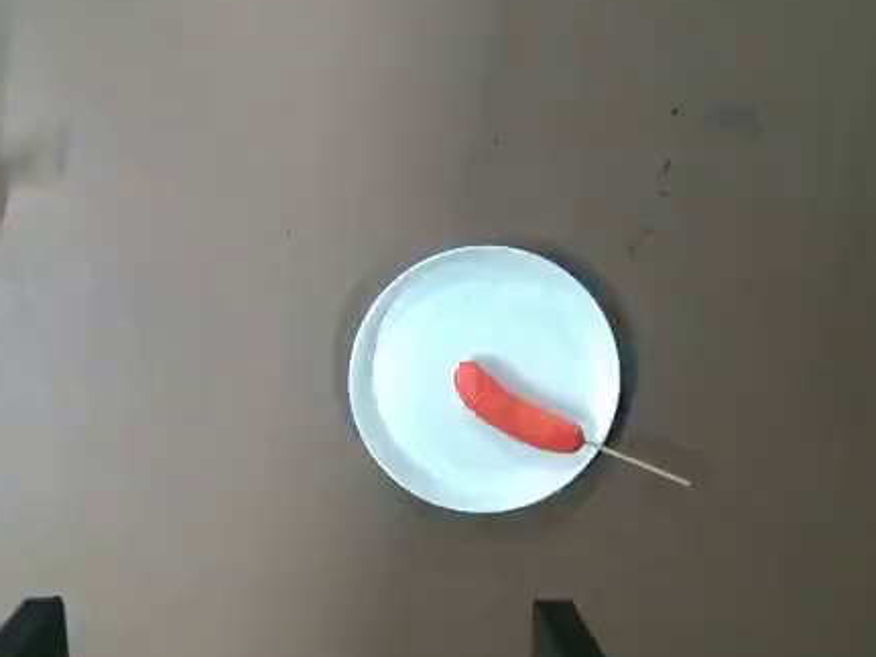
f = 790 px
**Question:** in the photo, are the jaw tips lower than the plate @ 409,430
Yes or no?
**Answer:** Yes.

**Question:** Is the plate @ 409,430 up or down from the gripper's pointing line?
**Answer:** Down.

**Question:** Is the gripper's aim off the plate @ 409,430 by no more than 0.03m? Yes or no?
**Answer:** No.

